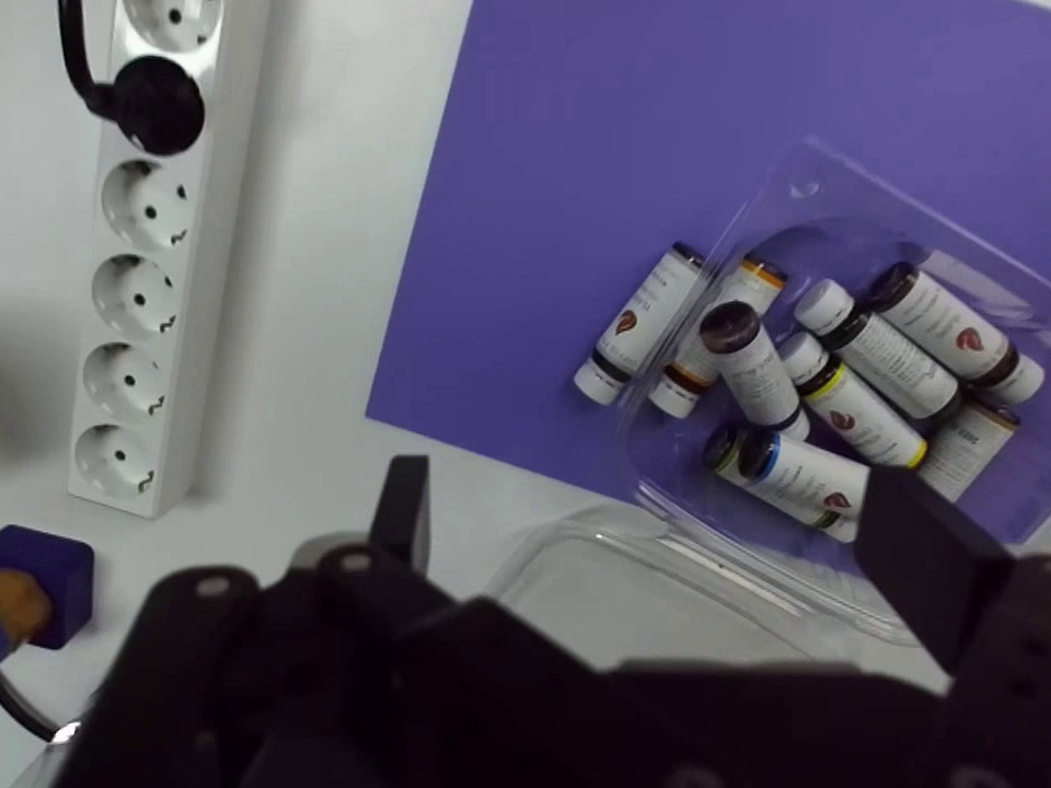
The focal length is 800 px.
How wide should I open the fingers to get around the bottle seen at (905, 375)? about 24 millimetres
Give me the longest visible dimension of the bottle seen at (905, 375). about 86 millimetres
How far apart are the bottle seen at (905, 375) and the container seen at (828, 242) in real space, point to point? about 67 millimetres
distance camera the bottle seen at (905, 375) about 347 millimetres
